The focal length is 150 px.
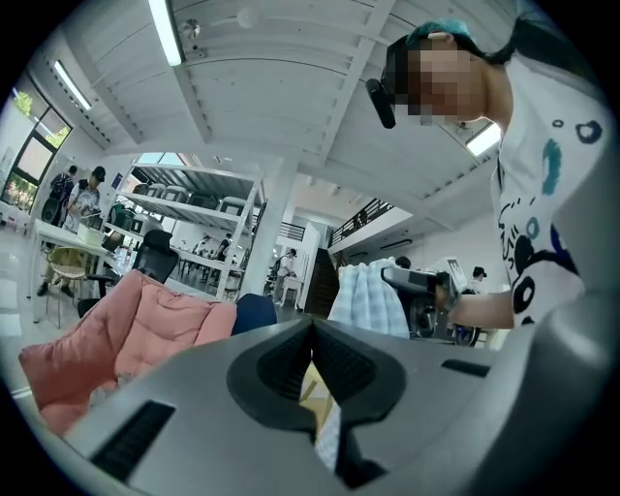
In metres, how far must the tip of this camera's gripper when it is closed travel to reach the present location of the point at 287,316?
3.343

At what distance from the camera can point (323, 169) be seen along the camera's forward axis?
80.35 inches

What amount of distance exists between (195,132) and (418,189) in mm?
3786

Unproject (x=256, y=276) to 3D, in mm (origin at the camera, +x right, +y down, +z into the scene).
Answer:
(-594, 317, 1546)

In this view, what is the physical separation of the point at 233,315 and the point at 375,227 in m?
3.995

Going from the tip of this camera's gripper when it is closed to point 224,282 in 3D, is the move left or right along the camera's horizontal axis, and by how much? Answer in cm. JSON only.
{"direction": "left", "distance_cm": 69.4}

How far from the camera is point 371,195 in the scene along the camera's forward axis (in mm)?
2294

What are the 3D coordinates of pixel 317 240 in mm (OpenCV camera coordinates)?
(203, -201, 4038)

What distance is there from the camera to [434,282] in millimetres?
198

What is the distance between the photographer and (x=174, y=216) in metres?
1.519

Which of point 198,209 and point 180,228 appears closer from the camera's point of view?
point 198,209

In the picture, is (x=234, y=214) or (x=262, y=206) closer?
(x=234, y=214)

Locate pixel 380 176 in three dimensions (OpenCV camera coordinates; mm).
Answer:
(1167, -1186, 2155)

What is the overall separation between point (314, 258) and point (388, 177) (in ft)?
8.441

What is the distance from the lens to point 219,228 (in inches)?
67.98

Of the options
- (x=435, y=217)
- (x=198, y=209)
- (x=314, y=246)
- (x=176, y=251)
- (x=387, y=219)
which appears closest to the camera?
(x=176, y=251)

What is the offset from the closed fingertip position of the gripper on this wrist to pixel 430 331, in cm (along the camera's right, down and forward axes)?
(18.6, 8.2, 6.6)

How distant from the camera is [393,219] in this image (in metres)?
3.103

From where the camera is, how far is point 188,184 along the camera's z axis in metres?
1.518

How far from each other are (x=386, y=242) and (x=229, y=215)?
15.602 feet

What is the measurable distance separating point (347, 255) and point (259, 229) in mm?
5169

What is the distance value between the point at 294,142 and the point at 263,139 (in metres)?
0.513

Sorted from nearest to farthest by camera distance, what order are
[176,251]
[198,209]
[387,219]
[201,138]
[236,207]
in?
[176,251], [198,209], [236,207], [201,138], [387,219]

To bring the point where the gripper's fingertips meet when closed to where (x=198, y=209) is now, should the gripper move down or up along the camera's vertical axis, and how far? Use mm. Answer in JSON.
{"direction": "up", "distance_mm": 402}

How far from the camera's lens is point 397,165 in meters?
1.829

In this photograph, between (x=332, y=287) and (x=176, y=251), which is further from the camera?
(x=332, y=287)

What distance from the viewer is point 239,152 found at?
6.202 feet
